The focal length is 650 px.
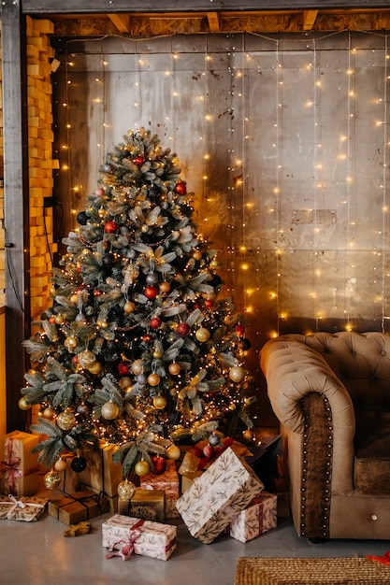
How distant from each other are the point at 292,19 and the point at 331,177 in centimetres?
104

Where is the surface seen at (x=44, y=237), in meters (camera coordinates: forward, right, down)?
(4.21, -0.97, -0.35)

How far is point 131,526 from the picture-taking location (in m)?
3.00

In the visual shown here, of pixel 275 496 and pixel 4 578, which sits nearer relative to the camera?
pixel 4 578

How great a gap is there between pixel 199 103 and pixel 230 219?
777mm

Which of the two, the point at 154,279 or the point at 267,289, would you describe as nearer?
the point at 154,279

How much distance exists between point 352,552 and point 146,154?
2245 mm

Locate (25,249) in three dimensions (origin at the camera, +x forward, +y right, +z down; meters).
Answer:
(3.84, -1.00, -0.26)

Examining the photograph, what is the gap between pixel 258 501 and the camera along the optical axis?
10.4 ft

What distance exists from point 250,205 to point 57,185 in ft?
4.26

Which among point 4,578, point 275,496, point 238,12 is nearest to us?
point 4,578

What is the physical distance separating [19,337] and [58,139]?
4.56ft

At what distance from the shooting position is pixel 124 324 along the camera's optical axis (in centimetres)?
346

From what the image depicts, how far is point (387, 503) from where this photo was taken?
9.75 feet

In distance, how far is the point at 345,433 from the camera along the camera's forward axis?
116 inches

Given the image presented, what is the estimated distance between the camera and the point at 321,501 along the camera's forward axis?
300 cm

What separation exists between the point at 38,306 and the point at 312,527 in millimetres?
2110

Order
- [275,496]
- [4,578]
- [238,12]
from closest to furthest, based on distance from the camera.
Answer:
[4,578] → [275,496] → [238,12]

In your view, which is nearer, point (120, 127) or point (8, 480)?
point (8, 480)

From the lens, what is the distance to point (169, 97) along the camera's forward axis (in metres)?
4.26

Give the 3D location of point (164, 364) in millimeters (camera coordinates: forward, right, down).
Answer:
(3365, -159, 374)

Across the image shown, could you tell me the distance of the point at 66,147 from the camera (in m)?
4.36

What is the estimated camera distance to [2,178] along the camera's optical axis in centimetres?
399
